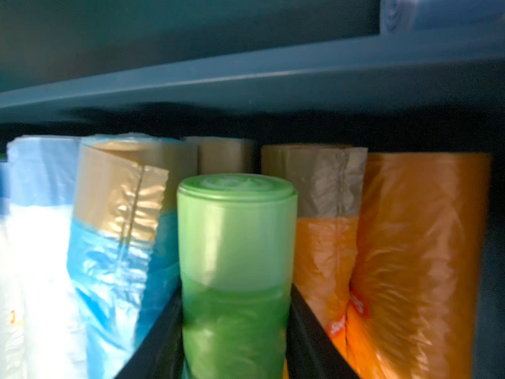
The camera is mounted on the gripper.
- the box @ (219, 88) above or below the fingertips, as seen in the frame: above
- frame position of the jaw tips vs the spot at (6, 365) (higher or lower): higher
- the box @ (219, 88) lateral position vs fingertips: 0.7 centimetres to the left
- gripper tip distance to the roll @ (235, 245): 4.2 centimetres
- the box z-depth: 7.7 centimetres
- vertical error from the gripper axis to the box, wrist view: 8.1 centimetres up
